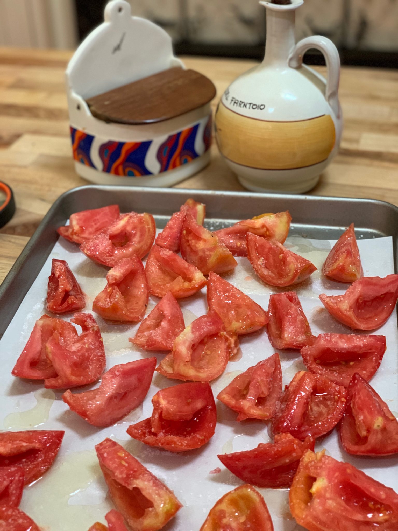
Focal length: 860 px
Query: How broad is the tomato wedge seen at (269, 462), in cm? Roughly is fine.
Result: Something like 3 centimeters.
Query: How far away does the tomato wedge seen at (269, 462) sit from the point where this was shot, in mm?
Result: Around 555 millimeters.
